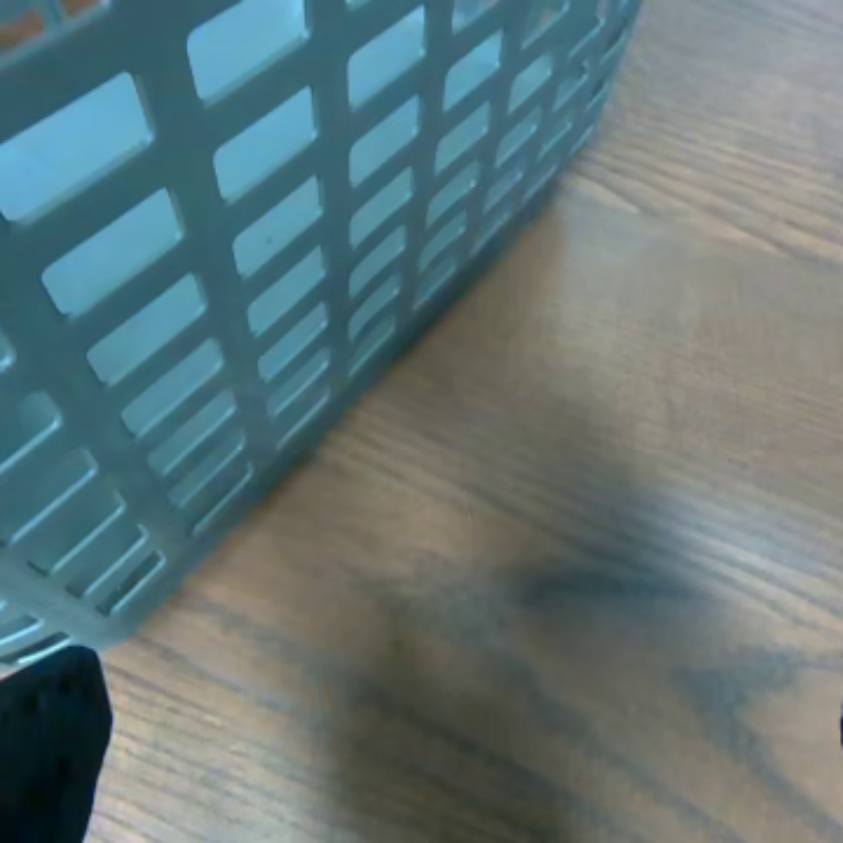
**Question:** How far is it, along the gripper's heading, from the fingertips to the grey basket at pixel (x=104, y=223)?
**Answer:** 5.5 centimetres

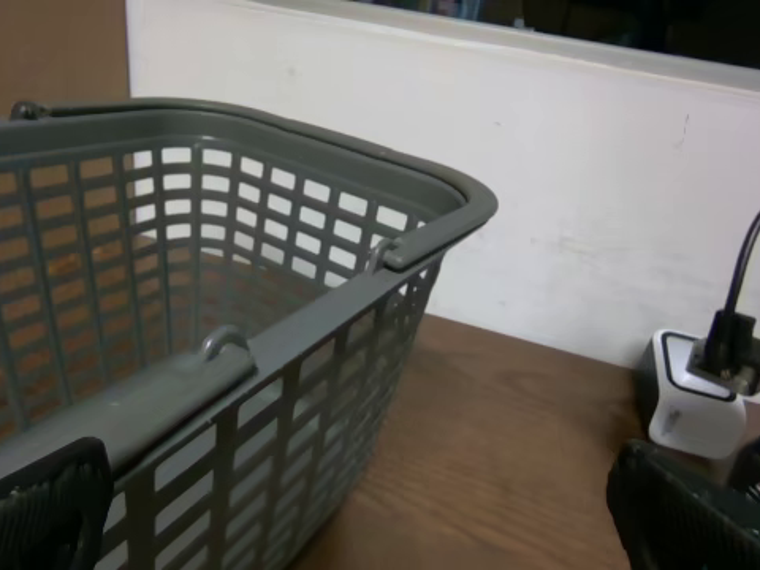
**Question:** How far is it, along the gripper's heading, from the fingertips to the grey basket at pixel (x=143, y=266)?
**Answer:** 35.8 centimetres

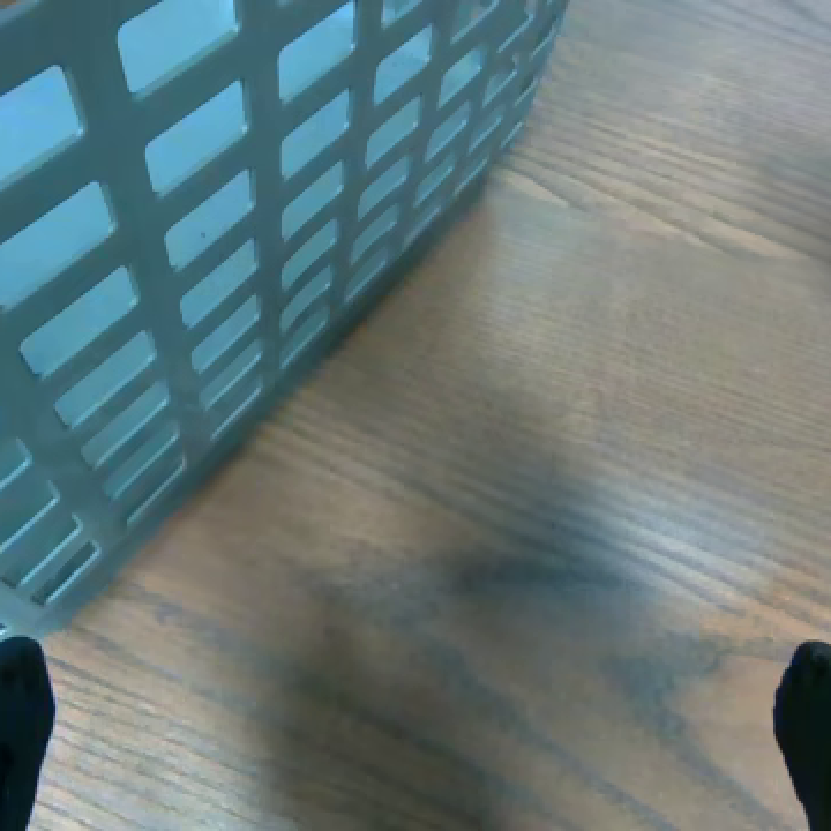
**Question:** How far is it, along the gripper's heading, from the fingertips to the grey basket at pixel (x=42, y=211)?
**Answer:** 5.2 centimetres

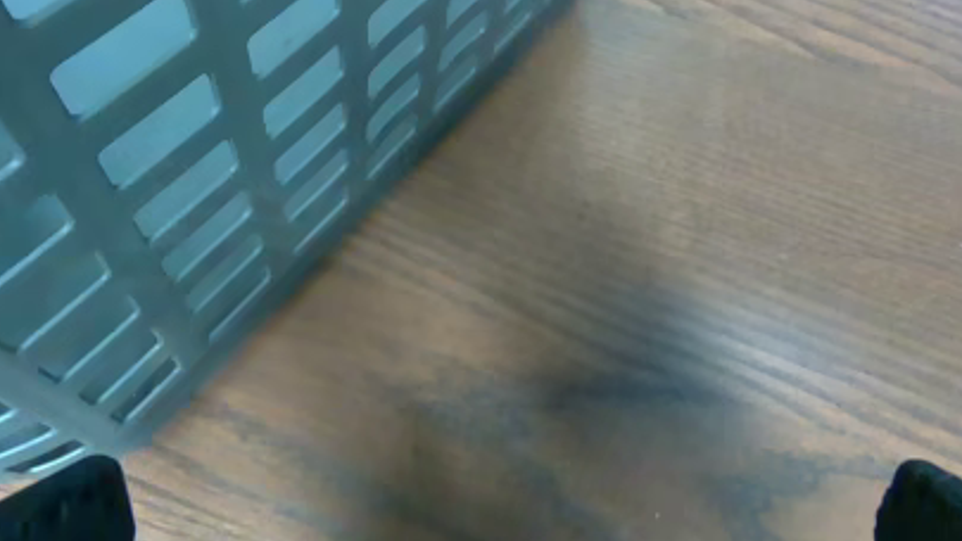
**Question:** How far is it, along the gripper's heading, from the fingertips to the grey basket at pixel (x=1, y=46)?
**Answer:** 3.6 centimetres

